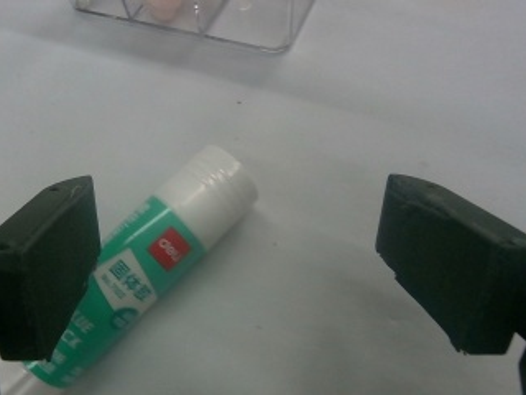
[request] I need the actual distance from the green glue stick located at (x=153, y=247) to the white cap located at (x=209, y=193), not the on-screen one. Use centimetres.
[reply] Approximately 2.4 cm.
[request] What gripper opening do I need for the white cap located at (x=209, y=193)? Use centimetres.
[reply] The white cap located at (x=209, y=193): about 2.5 cm.
